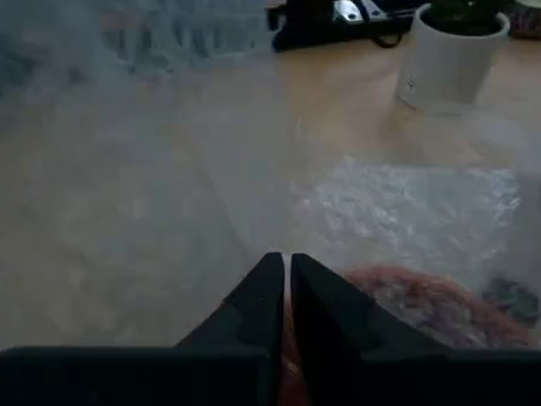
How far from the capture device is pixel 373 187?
31.0 cm

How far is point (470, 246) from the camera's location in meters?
0.27

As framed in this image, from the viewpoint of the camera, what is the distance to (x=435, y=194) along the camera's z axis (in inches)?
12.04

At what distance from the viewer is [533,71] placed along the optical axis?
1.409ft

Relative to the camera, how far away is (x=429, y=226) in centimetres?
28.5

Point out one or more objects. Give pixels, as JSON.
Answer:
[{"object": "mug", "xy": [423, 307]}, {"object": "wrap", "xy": [223, 226]}]

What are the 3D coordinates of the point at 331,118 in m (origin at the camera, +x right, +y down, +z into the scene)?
(0.059, -0.082, 0.373)

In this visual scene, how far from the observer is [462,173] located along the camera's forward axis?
0.32 m

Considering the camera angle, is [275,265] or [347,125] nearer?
[275,265]

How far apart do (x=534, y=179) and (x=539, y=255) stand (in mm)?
81

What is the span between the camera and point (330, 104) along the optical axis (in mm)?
388

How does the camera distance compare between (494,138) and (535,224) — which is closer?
(535,224)

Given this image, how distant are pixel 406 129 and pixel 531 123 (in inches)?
4.65

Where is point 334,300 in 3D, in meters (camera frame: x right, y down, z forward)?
(0.012, 0.019, 0.074)

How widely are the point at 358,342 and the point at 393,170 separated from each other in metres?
0.28

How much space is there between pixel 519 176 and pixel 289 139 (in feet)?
0.63

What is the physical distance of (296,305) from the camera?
90 millimetres
